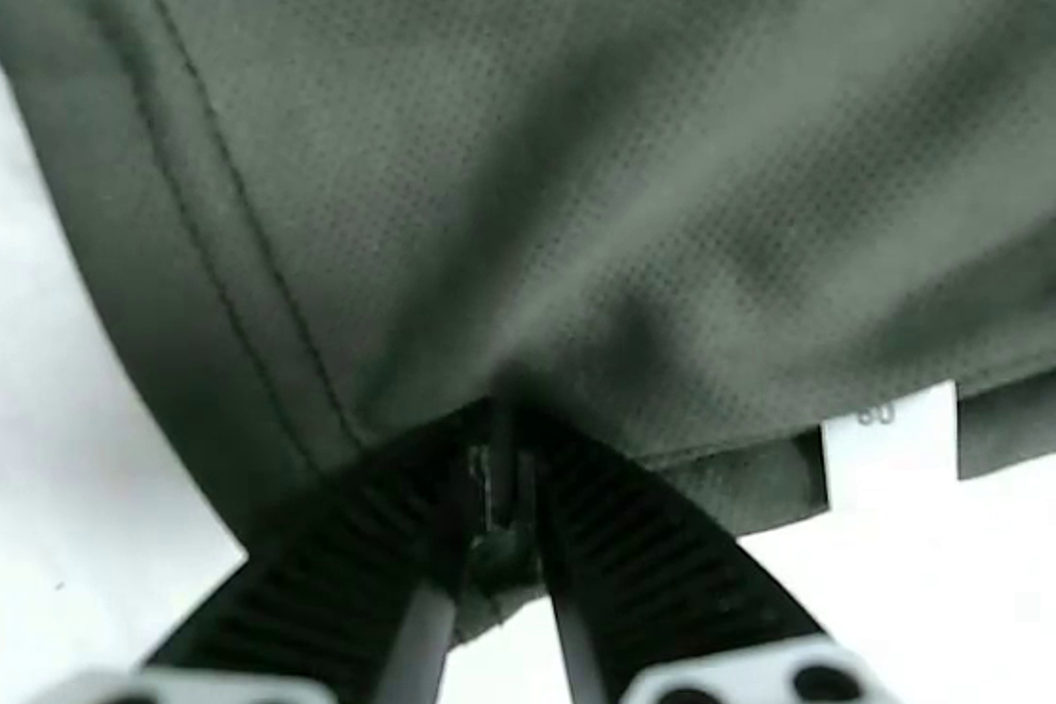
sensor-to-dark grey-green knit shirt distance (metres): 0.107
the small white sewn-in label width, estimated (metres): 0.019
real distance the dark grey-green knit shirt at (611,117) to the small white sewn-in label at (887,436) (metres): 0.063
